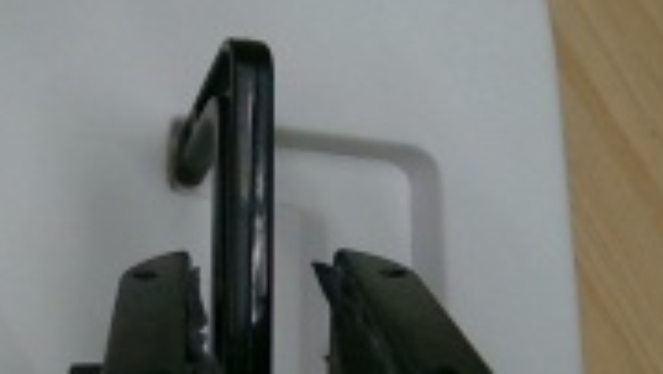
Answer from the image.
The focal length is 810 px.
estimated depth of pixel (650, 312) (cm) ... 23.1
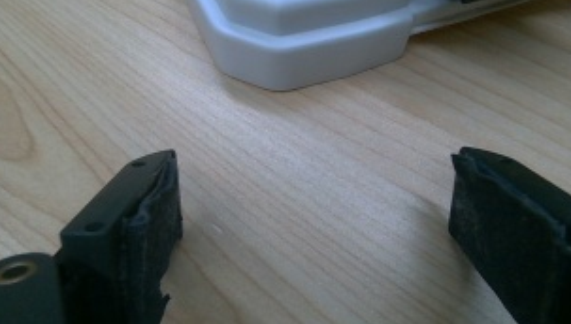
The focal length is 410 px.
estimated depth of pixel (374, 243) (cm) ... 10.7
